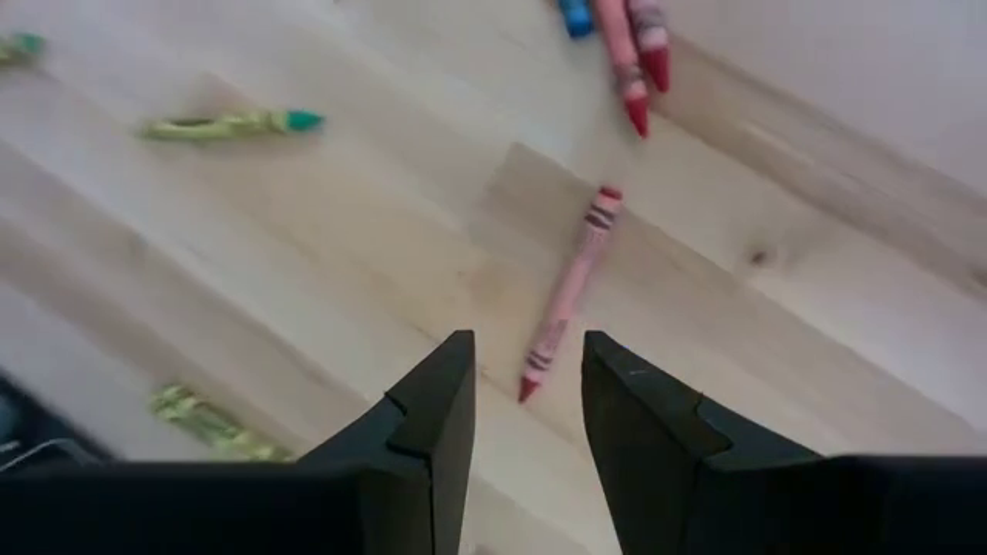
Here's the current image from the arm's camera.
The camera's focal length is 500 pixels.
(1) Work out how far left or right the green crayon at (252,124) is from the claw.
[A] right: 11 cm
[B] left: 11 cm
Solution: B
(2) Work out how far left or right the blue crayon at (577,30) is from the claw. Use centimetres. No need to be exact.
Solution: right: 2 cm
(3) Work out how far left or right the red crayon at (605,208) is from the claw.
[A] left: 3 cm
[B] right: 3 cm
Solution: B
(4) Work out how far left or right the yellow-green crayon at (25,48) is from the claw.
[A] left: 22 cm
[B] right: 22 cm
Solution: A
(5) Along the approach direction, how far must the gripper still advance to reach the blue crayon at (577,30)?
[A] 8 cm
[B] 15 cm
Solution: A
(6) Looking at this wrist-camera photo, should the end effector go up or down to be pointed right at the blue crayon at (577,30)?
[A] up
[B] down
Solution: A
